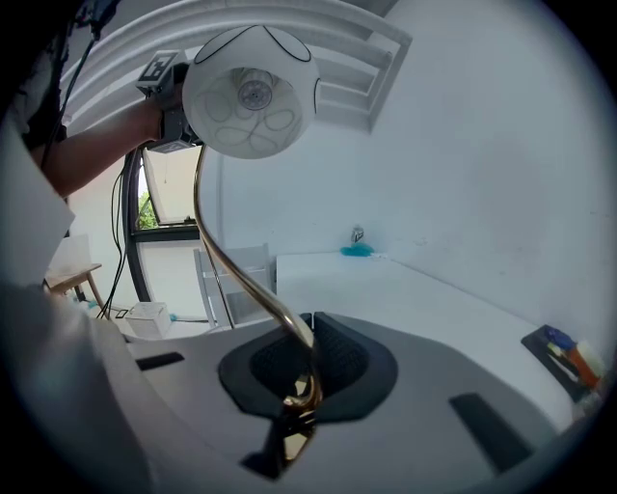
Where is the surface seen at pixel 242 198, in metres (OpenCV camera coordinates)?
(-0.375, -0.252, 0.734)

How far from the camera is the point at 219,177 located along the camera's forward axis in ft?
2.207

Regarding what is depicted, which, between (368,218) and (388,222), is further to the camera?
(368,218)

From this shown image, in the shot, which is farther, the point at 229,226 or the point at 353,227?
the point at 353,227

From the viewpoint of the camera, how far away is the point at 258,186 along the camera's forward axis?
0.742m

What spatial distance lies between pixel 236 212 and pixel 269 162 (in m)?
0.333

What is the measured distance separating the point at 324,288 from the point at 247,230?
0.554 meters

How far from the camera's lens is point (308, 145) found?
75.7cm

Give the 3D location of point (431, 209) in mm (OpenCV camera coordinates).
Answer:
(497, -142, 492)

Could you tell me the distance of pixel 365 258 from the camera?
0.780m

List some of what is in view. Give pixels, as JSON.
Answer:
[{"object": "curved gold stem", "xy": [227, 260]}, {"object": "shade", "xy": [252, 92]}]

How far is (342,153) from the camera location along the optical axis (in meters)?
0.806

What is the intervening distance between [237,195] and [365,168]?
80.2 cm

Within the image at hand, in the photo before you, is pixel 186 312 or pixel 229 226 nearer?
pixel 229 226

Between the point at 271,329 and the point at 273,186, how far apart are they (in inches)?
31.34

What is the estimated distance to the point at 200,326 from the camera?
988 millimetres

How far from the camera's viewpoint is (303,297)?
0.397 m

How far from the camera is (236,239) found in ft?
2.515
